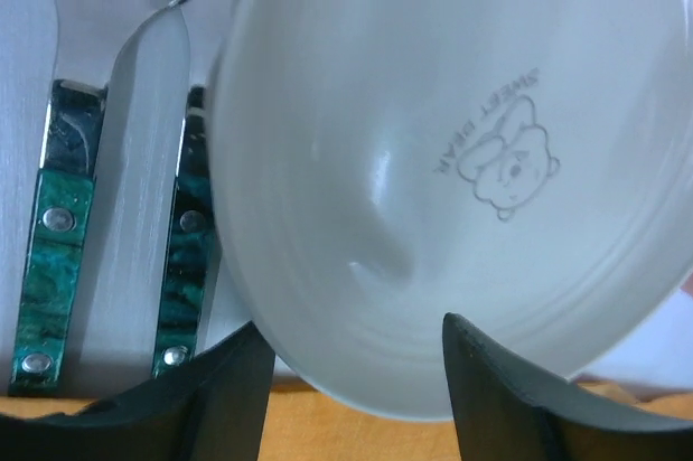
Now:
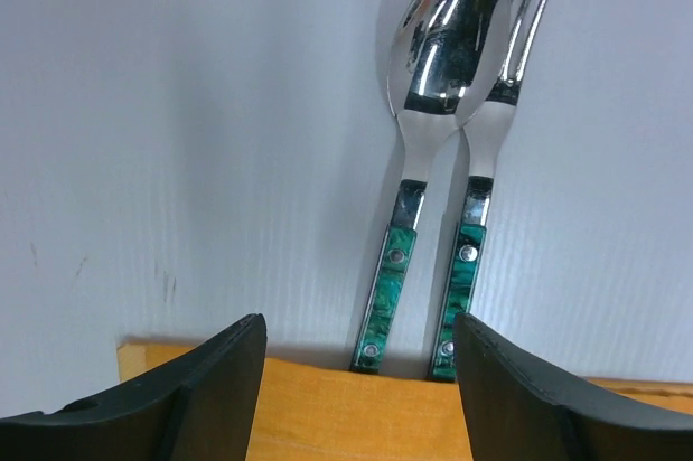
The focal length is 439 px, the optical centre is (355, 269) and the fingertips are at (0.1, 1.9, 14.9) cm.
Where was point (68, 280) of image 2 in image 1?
out of view
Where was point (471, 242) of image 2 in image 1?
[197, 205]
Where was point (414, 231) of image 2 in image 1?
[90, 178]
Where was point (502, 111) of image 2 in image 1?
out of view
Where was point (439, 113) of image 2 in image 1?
out of view
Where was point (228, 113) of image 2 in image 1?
out of view
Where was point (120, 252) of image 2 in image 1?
out of view
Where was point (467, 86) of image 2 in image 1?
out of view
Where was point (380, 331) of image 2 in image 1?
[48, 335]
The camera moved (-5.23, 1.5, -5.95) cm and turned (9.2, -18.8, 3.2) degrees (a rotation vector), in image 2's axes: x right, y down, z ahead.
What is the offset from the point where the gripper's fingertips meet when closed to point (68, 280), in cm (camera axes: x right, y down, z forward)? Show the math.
Match in image 1: out of view, so can't triangulate
Depth ≈ 18.6 cm
Right of the camera = (x − centre x) × depth / focal length = (68 − 355) × 18.6 / 439 = -12.2 cm
Down from the camera = (y − centre y) × depth / focal length = (280 − 269) × 18.6 / 439 = 0.5 cm
Offset = (right, down, depth) − fingertips = (-12.2, 0.5, 18.6) − (0.1, 1.9, 14.9) = (-12.3, -1.4, 3.7) cm
Between the fingers? no
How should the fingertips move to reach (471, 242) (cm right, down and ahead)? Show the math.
Match in image 1: (197, 205)
Lens distortion: small
With the camera's turn undone = (197, 205) rotated by (-9.2, 18.8, -3.2) degrees = (347, 283)
Parallax in x = 347 − 471 = -124 px
Pixels from centre = 347 − 355 = -8 px
Depth = (focal length × move right − pixels from centre × move ahead) / parallax = (439 × (-5.23) − (-8) × (-5.95)) / (-124) = (-2295.97 − 47.6) / (-124) = -2343.57 / (-124) = 18.9 cm
Right of the camera = (x − centre x) × depth / focal length = (471 − 355) × 18.9 / 439 = 5.0 cm
Down from the camera = (y − centre y) × depth / focal length = (242 − 269) × 18.9 / 439 = -1.2 cm
Offset = (right, down, depth) − fingertips = (5.0, -1.2, 18.9) − (0.1, 1.9, 14.9) = (4.9, -3.1, 4.0) cm
Between the fingers? no
